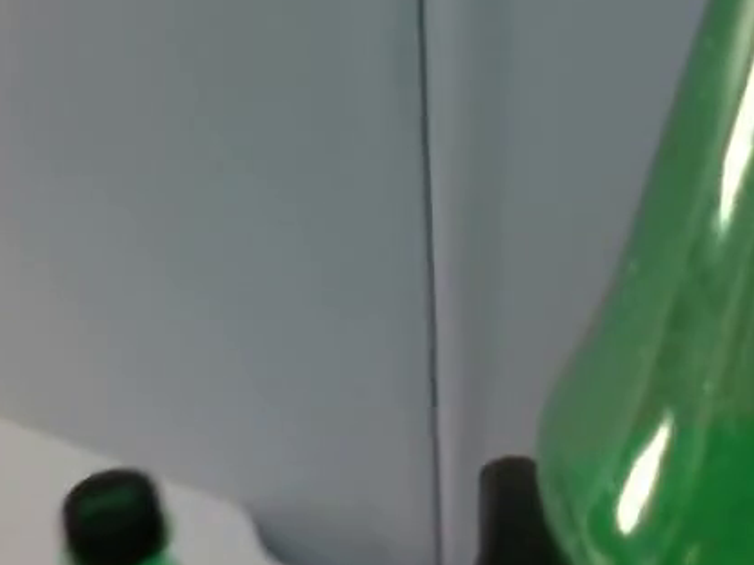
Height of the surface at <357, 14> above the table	0.333 meters
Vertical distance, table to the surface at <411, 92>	0.302 meters
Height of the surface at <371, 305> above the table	0.187 meters
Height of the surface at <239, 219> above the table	0.220 meters
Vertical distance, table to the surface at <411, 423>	0.122 meters
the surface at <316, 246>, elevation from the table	0.214 meters
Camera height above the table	0.468 meters
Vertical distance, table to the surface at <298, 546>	0.000 meters
